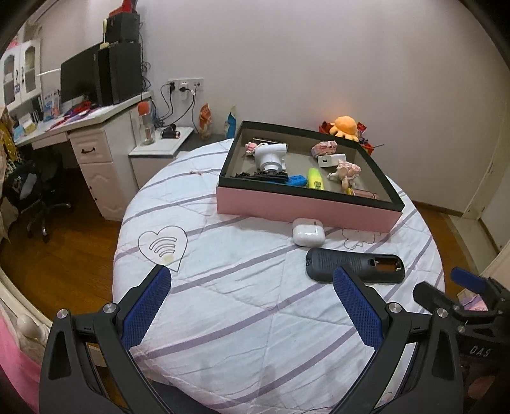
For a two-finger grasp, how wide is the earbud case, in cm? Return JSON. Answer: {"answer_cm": 4.2}
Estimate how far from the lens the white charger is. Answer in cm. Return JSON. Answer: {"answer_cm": 35.4}
